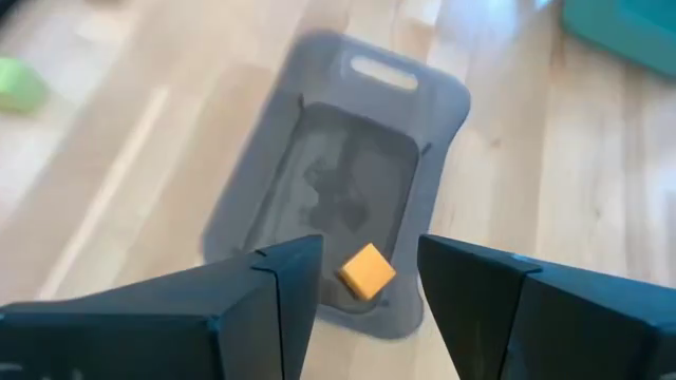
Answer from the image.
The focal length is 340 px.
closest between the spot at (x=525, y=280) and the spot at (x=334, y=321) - the spot at (x=525, y=280)
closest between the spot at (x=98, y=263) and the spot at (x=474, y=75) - the spot at (x=98, y=263)
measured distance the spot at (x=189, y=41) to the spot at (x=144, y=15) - 2.1 inches
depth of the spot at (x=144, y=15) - 13.2 inches
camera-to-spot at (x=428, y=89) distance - 11.9 inches
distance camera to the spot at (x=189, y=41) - 13.2 inches
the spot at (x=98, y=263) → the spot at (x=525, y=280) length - 11.7 inches
